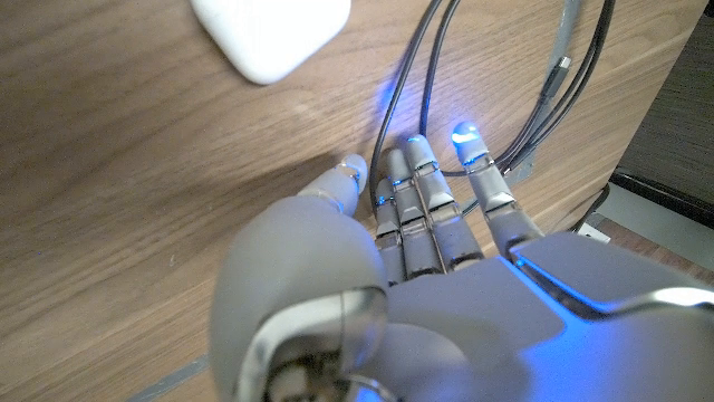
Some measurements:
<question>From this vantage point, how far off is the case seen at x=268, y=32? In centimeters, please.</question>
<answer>Depth: 10.4 centimeters.</answer>
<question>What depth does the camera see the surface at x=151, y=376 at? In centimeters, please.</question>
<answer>About 20.1 centimeters.</answer>
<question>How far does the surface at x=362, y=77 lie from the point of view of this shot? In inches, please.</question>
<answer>It's roughly 5.7 inches from the lens.</answer>
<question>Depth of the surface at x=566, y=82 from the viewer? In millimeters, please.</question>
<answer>Approximately 226 millimeters.</answer>
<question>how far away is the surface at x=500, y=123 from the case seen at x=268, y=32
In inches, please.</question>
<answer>Looks like 7.8 inches.</answer>
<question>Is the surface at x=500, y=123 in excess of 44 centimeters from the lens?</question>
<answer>no</answer>
